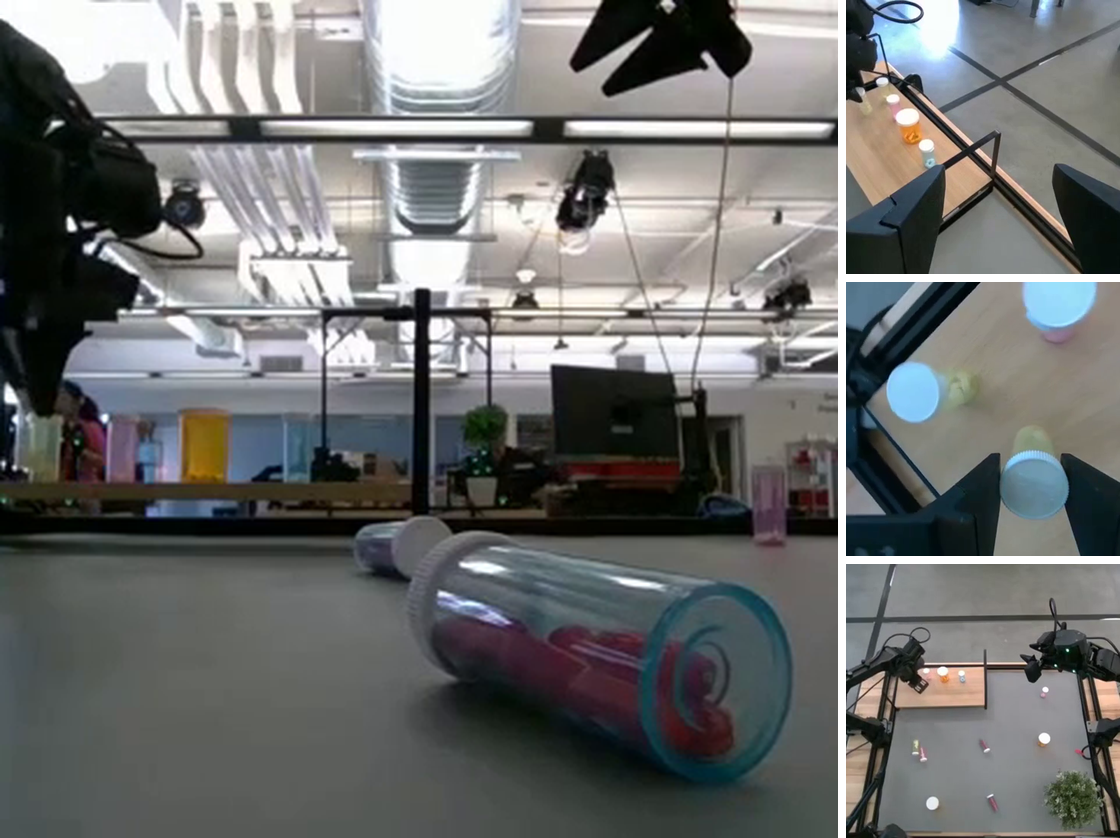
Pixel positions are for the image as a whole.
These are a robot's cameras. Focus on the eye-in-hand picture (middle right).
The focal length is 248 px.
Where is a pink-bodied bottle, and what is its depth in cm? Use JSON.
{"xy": [1059, 305], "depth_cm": 9.2}
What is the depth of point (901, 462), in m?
0.242
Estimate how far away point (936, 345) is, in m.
0.167
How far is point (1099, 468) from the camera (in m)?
0.162
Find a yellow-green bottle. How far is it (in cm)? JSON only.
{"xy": [1031, 481], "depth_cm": 9.1}
